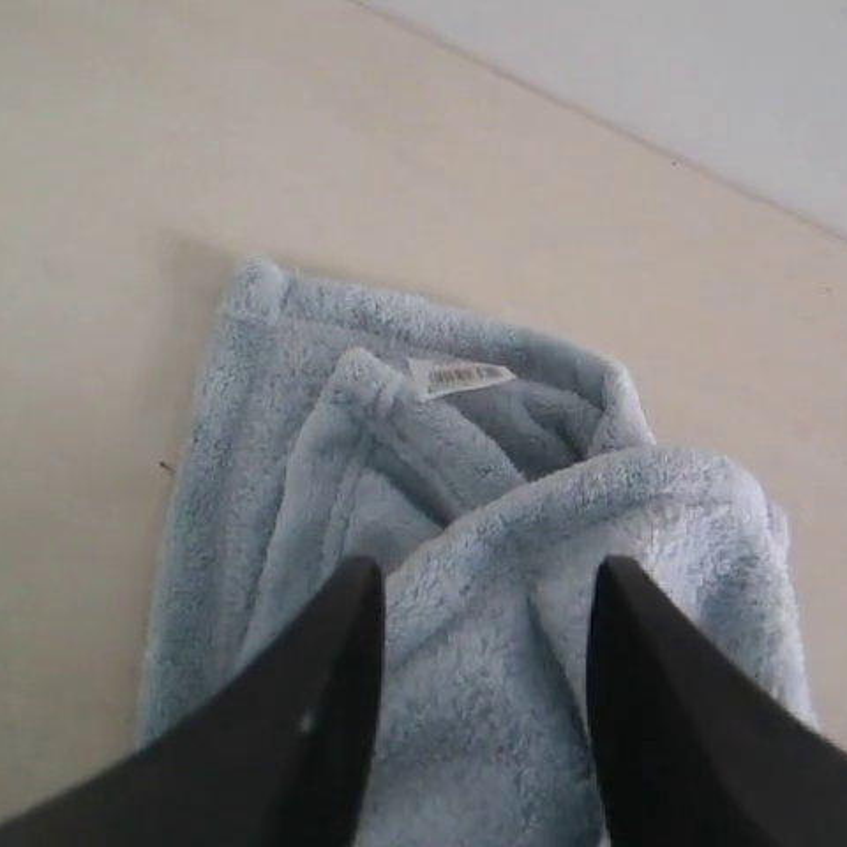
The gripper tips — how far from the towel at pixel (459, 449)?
Right now, the towel is 14.4 cm from the gripper tips.
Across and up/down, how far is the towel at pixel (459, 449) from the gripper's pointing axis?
The alignment correction needed for the towel at pixel (459, 449) in the gripper's frame is 1.0 cm left and 3.7 cm down.
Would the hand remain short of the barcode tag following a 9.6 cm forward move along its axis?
Yes
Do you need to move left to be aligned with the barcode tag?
Yes
